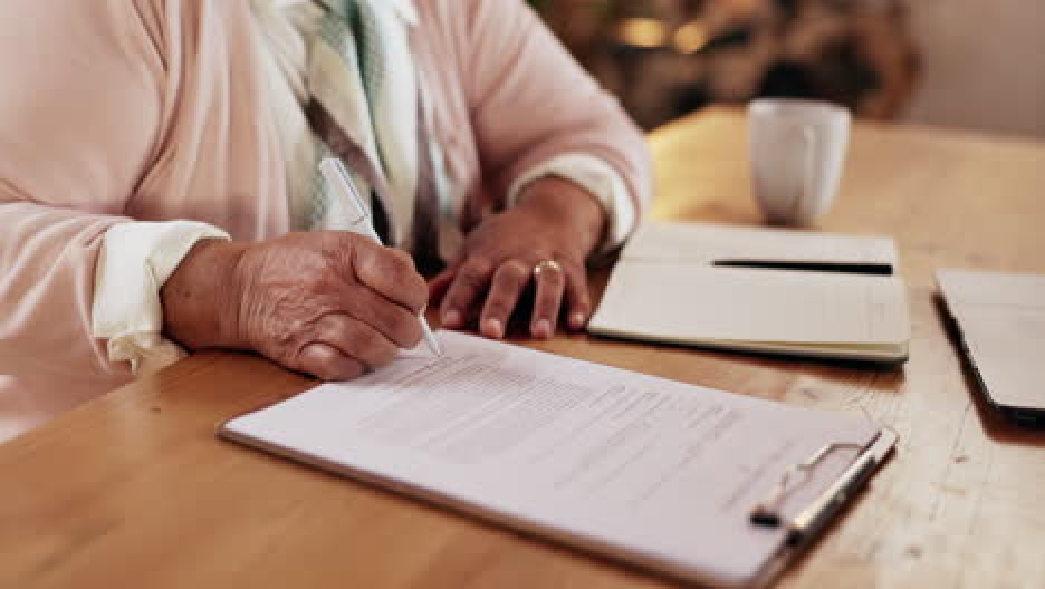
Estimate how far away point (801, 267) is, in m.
1.011
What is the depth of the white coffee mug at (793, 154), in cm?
121.9
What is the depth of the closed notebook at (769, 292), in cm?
91.5
